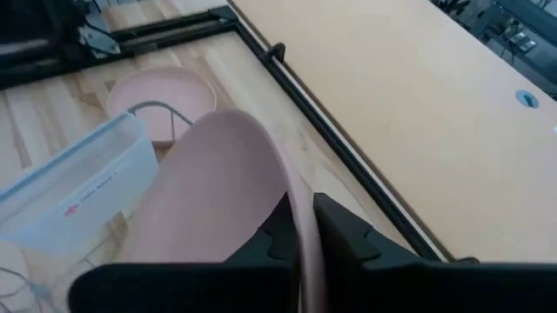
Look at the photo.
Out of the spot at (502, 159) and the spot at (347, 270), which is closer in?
The closer one is the spot at (347, 270).
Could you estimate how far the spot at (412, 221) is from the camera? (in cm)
Roughly 53.3 cm from the viewpoint.
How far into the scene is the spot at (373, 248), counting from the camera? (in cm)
About 6.5 cm.
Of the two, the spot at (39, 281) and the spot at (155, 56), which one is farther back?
It would be the spot at (155, 56).
